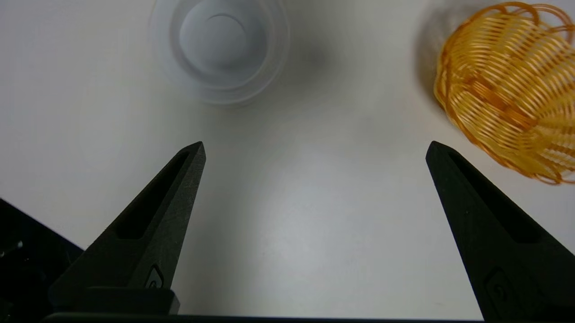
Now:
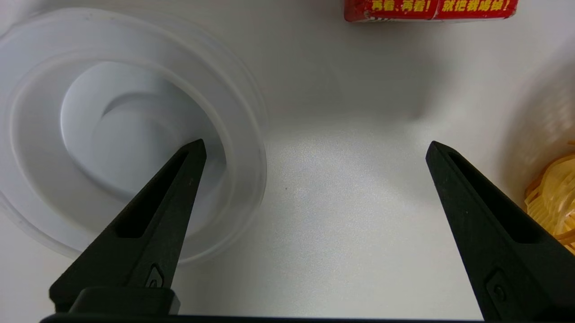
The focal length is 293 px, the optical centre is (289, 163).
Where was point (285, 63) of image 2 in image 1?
[289, 14]
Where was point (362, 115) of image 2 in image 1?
[331, 43]
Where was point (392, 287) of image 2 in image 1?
[365, 171]
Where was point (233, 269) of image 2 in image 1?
[256, 154]
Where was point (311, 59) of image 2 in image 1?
[302, 12]
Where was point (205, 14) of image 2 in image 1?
out of view
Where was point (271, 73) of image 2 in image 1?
[282, 19]
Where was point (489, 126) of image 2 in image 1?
[400, 50]
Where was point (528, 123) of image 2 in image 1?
[421, 48]
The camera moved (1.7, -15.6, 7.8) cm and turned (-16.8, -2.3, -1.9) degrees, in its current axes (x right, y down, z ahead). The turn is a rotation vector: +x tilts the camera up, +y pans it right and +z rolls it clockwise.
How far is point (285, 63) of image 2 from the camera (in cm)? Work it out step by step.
Same point in image 1: (289, 14)
Lens distortion: small
With the camera's turn undone = (289, 14) rotated by (16.8, 2.3, 1.9) degrees = (310, -118)
Disparity in y = -118 - 63 = -181 px
Pixels from centre = -118 - 163 = -281 px
Depth = (focal length * move down - pixels from centre * move ahead) / disparity = (293 * (-15.6) - (-281) * 7.8) / (-181) = (-4570.8 - (-2191.8)) / (-181) = -2379 / (-181) = 13.1 cm
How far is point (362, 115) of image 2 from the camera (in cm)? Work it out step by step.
Same point in image 1: (331, 43)
Lens distortion: small
With the camera's turn undone = (331, 43) rotated by (16.8, 2.3, 1.9) degrees = (359, -74)
Disparity in y = -74 - 115 = -189 px
Pixels from centre = -74 - 163 = -237 px
Depth = (focal length * move down - pixels from centre * move ahead) / disparity = (293 * (-15.6) - (-237) * 7.8) / (-189) = (-4570.8 - (-1848.6)) / (-189) = -2722.2 / (-189) = 14.4 cm
